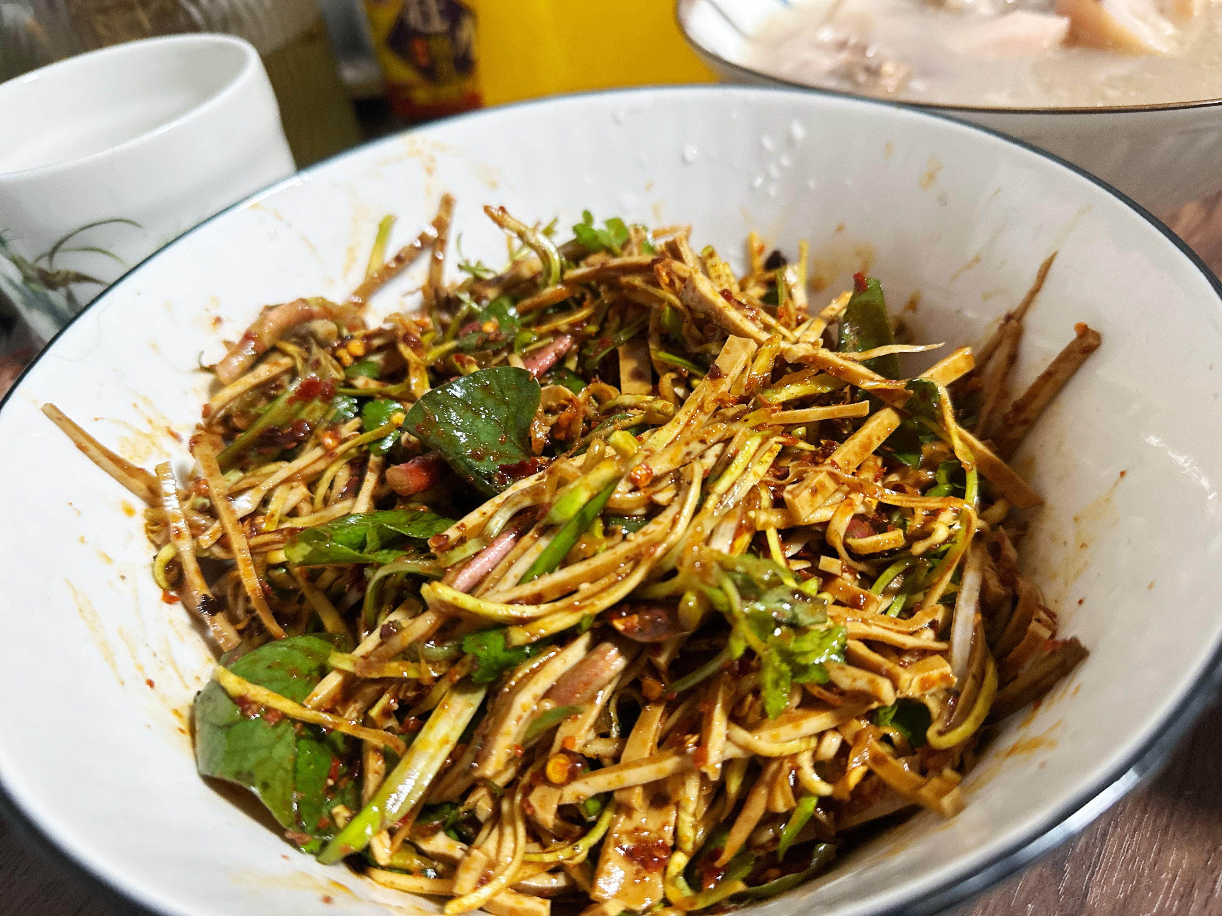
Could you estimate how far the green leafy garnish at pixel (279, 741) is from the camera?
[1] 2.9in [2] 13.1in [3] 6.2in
[3] 6.2in
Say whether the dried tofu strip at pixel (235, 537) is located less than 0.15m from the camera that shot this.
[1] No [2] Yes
[1] No
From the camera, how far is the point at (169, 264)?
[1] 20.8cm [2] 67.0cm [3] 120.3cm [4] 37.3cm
[1] 20.8cm
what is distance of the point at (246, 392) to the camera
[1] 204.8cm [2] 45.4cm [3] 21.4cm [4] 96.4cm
[3] 21.4cm
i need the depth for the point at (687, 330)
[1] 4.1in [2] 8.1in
[2] 8.1in
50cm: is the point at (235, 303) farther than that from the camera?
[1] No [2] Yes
[1] No
